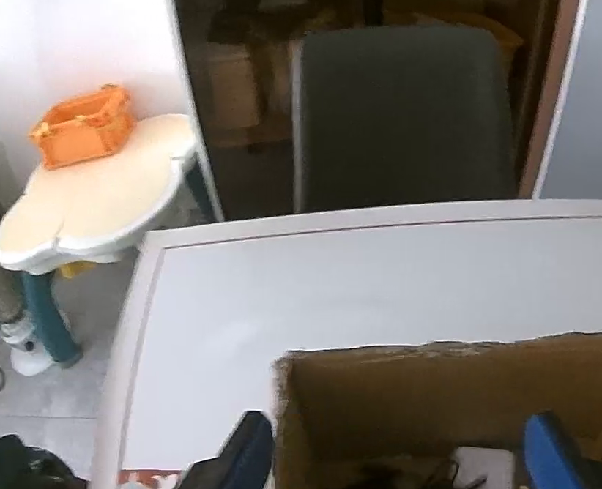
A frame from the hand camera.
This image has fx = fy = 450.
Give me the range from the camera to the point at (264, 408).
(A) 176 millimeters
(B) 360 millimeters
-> B
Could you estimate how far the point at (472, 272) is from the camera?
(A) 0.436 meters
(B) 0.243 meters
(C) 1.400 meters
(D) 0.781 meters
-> A
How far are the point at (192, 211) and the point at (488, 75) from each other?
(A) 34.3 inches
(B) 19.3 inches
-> A
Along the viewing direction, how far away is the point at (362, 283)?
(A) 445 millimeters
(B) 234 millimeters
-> A
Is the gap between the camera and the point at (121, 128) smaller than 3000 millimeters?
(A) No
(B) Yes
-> B
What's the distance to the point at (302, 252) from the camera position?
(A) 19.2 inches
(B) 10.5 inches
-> A
